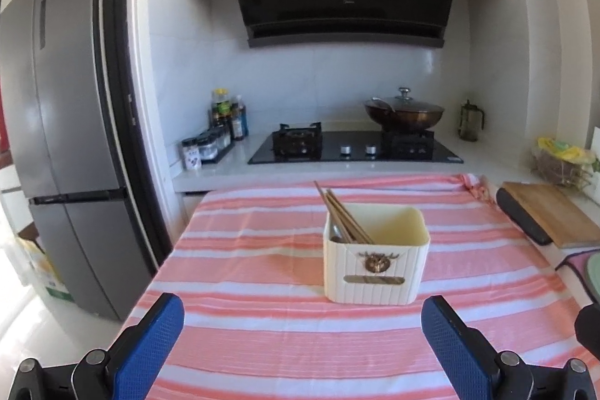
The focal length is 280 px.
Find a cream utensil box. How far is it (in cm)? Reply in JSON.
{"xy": [381, 273], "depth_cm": 41.0}
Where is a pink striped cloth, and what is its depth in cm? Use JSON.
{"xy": [276, 377], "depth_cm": 34.1}
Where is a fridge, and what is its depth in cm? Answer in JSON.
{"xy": [100, 238], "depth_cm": 98.0}
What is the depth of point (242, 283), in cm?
51.2
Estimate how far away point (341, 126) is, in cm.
131.6
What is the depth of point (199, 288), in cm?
50.1
